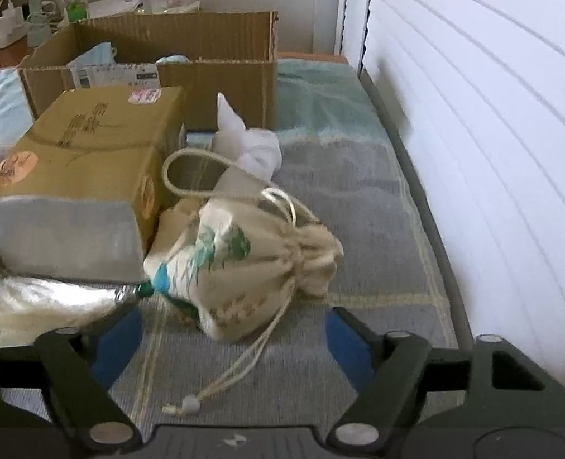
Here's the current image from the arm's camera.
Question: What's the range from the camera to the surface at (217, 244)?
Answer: 17.3 centimeters

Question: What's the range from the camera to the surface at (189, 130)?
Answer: 33.6 centimeters

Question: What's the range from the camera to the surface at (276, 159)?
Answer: 26.5 centimeters

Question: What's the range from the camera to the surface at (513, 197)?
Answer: 18.2 centimeters

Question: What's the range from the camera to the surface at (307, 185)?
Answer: 27.6 centimeters

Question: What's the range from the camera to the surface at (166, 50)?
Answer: 40.7 centimeters

